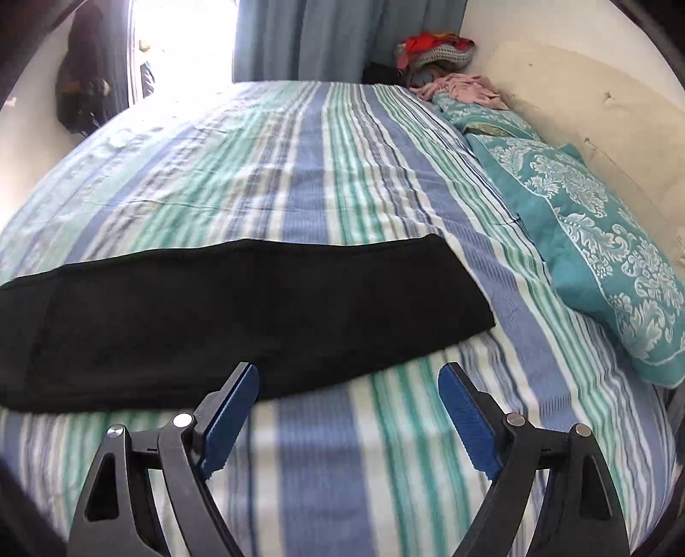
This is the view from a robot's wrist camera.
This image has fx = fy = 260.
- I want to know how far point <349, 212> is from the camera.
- Approximately 31.9 centimeters
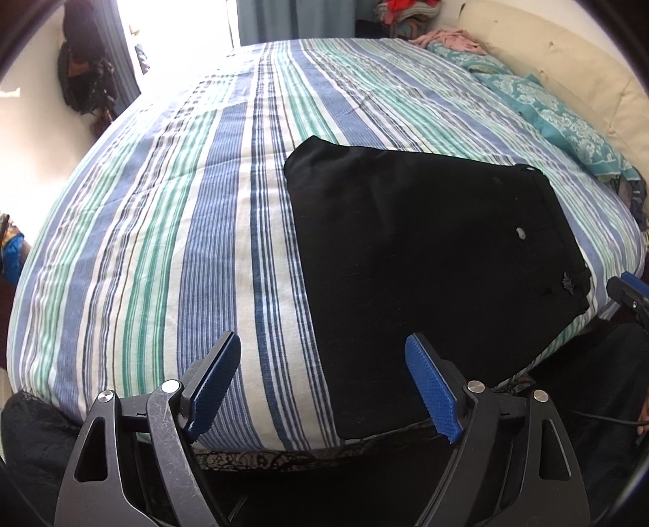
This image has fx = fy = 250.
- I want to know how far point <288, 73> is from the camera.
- Approximately 57.7 centimeters
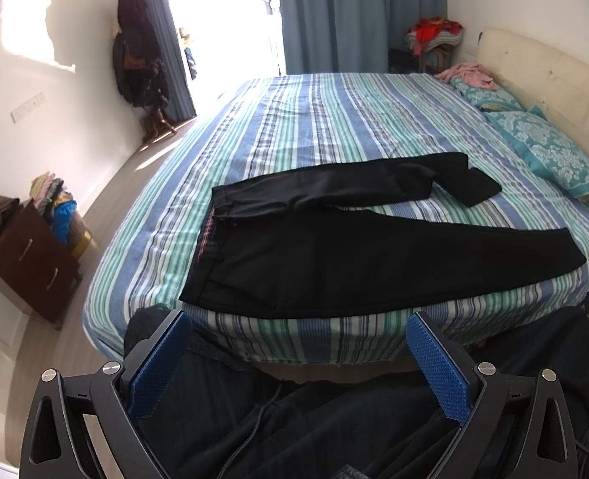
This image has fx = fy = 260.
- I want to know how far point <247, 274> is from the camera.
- Approximately 43.7 centimeters
